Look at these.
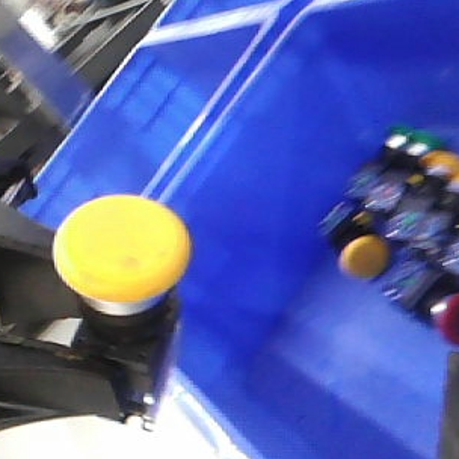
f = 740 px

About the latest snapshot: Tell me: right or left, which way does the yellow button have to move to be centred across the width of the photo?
Right.
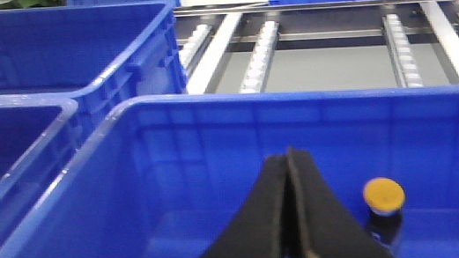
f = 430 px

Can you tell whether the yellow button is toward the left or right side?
Right.
